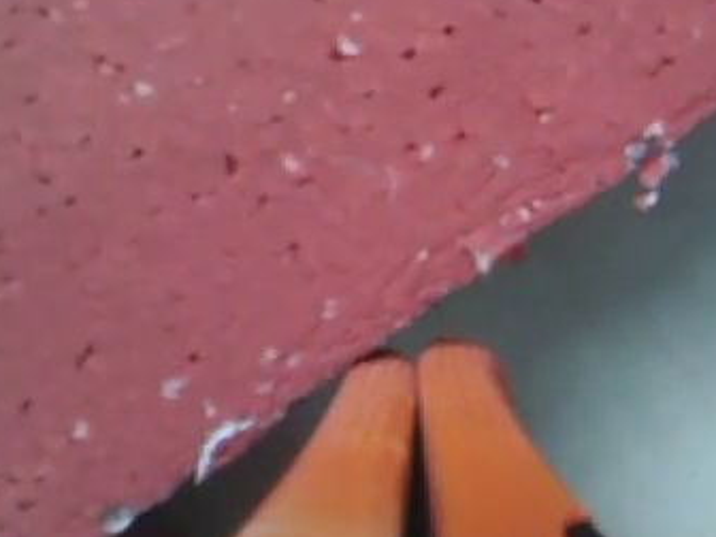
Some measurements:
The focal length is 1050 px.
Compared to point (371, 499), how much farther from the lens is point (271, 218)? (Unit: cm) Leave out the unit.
2.5
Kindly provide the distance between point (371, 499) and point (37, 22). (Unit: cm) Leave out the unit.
6.2
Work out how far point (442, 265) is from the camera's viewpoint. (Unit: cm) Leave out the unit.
10.9
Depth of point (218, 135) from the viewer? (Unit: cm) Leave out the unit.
11.1
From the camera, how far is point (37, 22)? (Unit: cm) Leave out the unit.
11.1
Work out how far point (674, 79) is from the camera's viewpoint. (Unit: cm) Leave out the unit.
10.0
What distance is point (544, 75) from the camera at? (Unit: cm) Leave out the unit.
10.2
